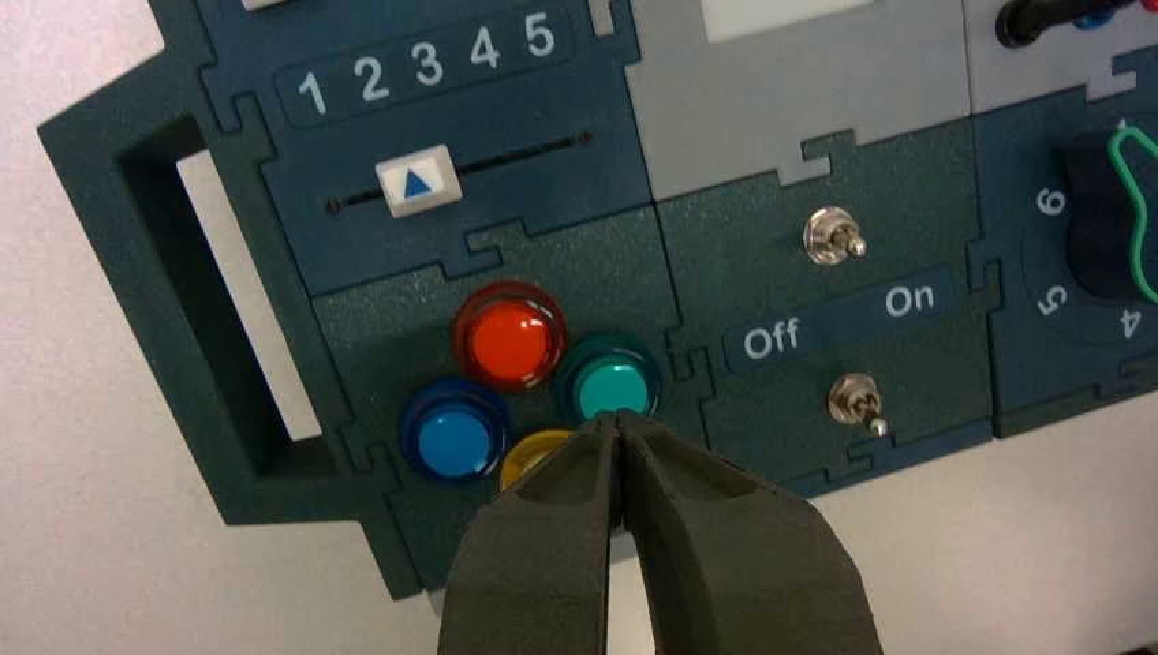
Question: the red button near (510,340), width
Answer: Just about 32 millimetres.

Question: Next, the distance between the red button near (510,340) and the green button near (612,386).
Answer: They're about 32 millimetres apart.

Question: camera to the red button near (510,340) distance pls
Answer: Roughly 162 millimetres.

